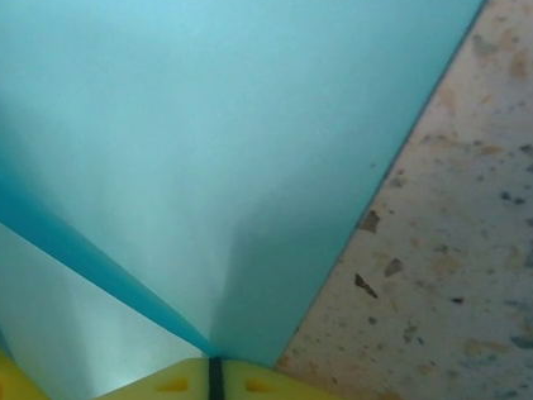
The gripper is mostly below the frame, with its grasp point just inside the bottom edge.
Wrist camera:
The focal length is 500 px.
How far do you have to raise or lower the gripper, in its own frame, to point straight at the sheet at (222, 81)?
Up: 2.2 in.
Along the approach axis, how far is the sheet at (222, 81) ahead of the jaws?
0.2 in.
